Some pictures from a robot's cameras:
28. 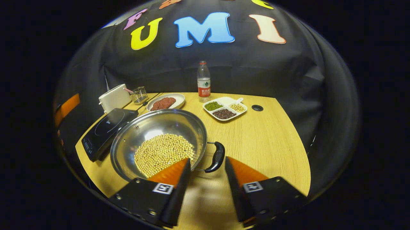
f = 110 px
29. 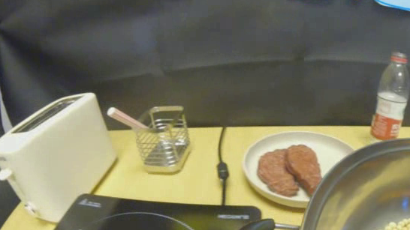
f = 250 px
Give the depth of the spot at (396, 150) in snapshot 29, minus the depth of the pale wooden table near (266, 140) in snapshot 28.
-3.7 inches
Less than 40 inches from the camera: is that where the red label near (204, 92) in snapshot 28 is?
Yep
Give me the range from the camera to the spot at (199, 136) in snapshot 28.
Approximately 9.9 inches
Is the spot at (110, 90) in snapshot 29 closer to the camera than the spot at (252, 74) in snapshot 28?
Nope
